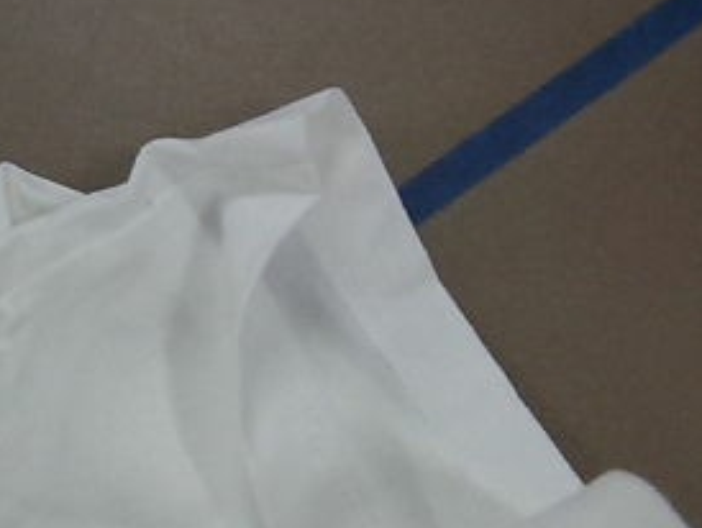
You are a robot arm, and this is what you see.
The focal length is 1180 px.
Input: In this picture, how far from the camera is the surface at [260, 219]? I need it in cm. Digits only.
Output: 26
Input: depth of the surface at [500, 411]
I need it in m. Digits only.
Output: 0.26
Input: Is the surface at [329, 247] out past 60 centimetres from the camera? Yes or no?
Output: No
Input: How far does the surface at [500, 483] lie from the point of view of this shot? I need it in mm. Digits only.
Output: 253
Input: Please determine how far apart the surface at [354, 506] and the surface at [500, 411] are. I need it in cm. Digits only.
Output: 4
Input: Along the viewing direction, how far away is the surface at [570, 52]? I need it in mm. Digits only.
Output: 285
